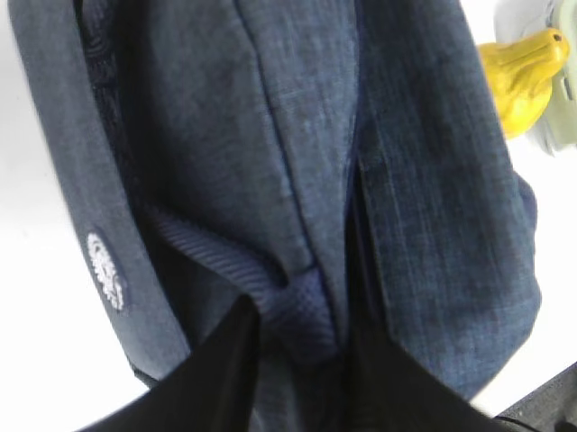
Along the tool axis, the yellow pear at (521, 67) sits beyond the tool tip by 20.5 centimetres.
Aligning the TCP with the yellow pear at (521, 67) requires a shift to the right.
On the wrist cam picture, the yellow pear at (521, 67) is away from where the fingers aim, vertically, by 5.2 centimetres up.
